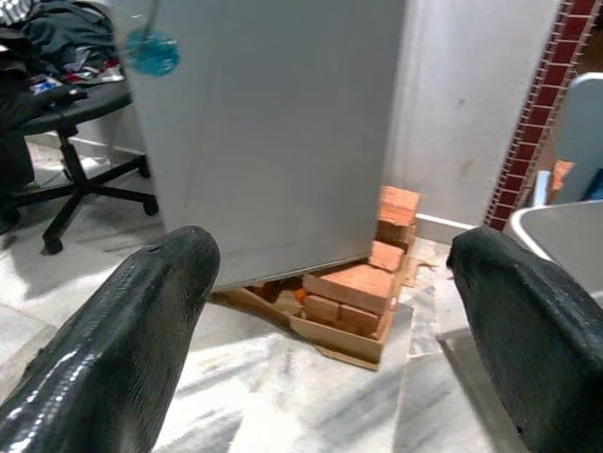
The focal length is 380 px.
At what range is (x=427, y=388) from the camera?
866 millimetres

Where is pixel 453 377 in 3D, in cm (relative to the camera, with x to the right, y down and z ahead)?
(35.6, 36.1, 88.4)

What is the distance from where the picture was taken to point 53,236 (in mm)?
1204

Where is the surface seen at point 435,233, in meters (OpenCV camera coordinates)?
(0.439, 0.034, 1.240)

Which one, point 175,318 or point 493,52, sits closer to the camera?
point 175,318

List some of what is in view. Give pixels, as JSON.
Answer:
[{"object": "fridge", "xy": [273, 123]}]

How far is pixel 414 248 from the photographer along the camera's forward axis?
123.3 cm

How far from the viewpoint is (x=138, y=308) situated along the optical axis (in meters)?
0.064

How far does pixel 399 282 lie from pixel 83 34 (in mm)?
1186

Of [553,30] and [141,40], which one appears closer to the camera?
[141,40]

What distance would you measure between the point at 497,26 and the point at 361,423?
3.162 feet

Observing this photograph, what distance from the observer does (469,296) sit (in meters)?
0.093

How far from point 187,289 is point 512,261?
0.223 ft

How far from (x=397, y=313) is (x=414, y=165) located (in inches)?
17.86

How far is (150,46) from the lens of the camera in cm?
52.6

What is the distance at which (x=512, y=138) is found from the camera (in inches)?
40.04

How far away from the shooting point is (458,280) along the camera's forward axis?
100 millimetres

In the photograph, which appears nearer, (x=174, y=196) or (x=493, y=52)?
(x=174, y=196)
